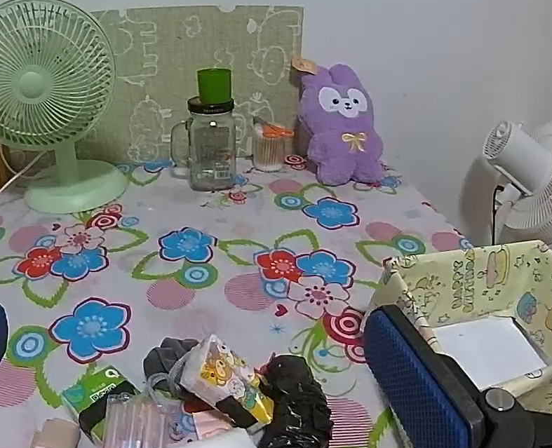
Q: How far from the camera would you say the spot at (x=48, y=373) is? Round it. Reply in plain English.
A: The camera is 0.34 m from the spot at (x=48, y=373).
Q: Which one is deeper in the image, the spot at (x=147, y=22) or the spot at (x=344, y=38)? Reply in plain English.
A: The spot at (x=344, y=38) is further away.
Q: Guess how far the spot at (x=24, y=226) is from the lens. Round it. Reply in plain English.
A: Estimated at 0.56 m.
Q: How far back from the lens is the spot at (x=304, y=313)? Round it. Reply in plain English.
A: Roughly 0.45 m.
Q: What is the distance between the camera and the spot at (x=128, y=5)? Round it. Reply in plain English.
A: The depth is 0.64 m.
